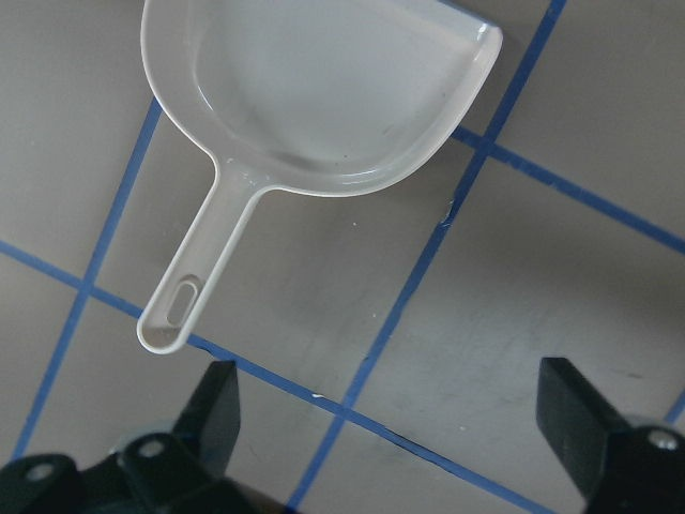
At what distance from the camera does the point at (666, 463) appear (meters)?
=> 0.090
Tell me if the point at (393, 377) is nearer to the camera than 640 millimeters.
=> Yes.
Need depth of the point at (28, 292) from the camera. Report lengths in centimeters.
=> 41.4
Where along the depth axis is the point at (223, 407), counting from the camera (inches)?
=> 5.0
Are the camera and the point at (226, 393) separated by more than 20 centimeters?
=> No.
